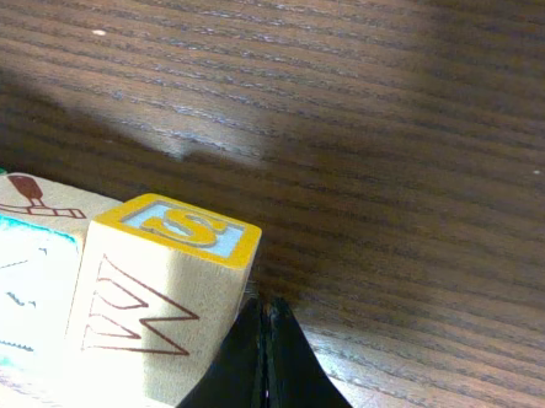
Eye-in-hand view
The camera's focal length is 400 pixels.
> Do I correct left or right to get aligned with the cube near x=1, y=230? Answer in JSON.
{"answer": "left"}
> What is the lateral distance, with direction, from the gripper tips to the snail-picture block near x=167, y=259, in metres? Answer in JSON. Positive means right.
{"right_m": -0.016}
